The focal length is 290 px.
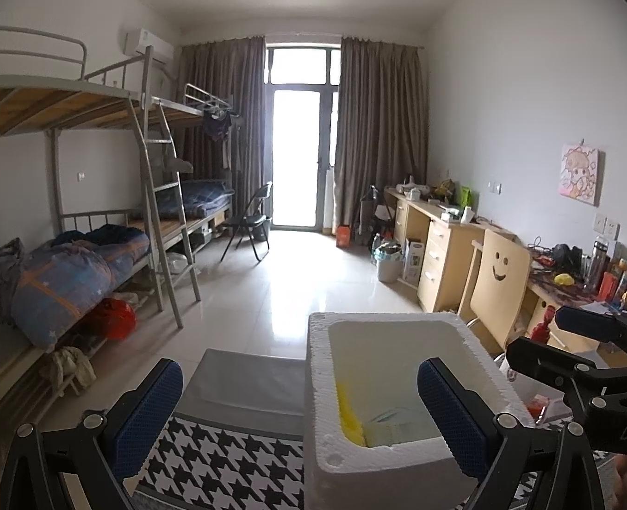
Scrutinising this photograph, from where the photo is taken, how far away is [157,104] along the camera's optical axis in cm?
152.9

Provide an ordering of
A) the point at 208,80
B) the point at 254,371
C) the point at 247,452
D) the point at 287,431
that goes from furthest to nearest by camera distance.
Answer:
the point at 208,80, the point at 254,371, the point at 287,431, the point at 247,452

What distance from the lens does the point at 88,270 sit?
915 millimetres

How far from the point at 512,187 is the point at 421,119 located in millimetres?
2035

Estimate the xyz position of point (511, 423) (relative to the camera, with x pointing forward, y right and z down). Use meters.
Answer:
(0.061, 0.062, 0.050)

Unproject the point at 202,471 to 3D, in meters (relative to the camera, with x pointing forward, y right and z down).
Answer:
(0.236, -0.124, 0.244)

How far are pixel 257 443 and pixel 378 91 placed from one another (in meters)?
3.848

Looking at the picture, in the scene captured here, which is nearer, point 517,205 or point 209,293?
point 517,205

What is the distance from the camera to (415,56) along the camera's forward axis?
2980 millimetres

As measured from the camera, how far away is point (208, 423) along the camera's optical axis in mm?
307

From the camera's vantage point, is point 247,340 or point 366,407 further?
point 247,340

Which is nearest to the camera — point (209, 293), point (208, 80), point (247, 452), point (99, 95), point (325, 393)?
point (325, 393)

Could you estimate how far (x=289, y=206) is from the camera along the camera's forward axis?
386.5cm

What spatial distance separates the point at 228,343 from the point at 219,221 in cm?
193.2

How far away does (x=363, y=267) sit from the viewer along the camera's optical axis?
2.877 meters

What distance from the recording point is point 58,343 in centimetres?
102.0

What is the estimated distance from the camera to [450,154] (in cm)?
272.8

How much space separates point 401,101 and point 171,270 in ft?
10.929

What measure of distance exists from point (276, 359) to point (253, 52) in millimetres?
3890

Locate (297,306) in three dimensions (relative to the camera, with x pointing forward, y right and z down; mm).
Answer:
(2074, -115, 377)

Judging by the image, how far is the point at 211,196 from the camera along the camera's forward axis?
9.988ft

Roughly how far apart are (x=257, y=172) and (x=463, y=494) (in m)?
3.651
